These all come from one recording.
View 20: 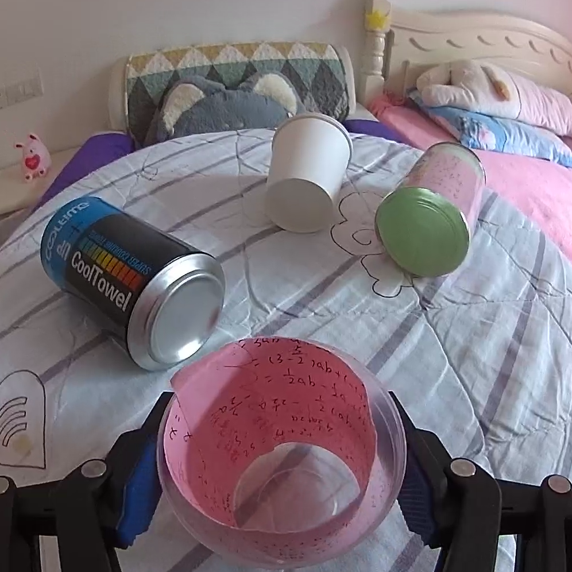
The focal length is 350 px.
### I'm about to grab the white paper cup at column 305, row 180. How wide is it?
Around 0.06 m

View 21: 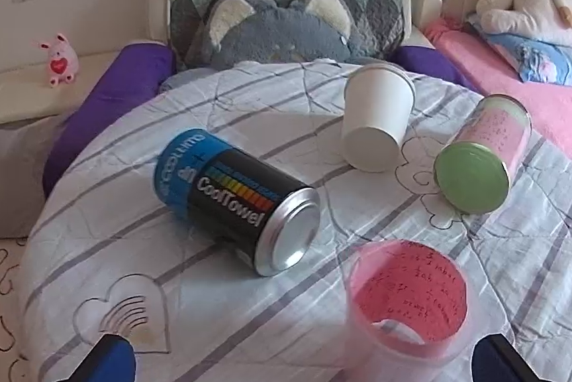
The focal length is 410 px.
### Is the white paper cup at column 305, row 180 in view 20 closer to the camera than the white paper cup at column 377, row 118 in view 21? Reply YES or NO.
YES

